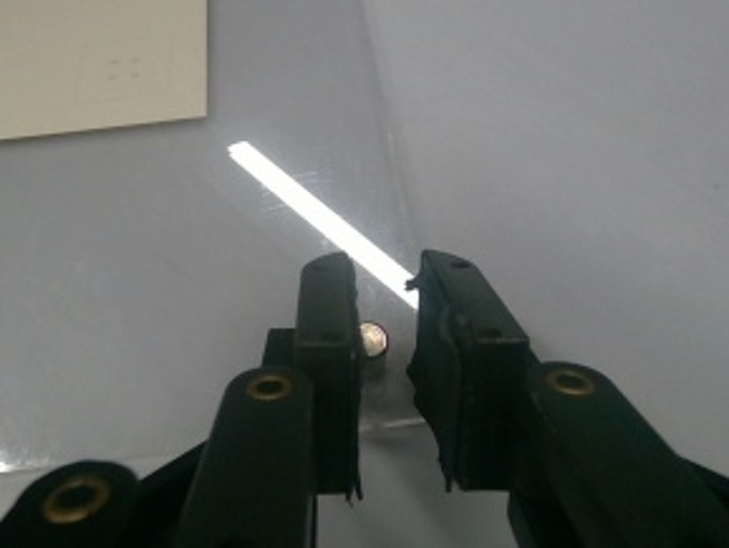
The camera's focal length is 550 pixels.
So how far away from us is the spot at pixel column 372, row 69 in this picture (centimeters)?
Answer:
16.1 cm
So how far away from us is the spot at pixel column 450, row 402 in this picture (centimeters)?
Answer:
7.8 cm
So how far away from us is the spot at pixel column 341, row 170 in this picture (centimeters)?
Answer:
14.4 cm
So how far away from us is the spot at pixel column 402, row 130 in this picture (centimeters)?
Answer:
15.0 cm
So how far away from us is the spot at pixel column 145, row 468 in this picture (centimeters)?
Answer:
10.8 cm
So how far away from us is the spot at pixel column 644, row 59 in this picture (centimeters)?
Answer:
16.4 cm
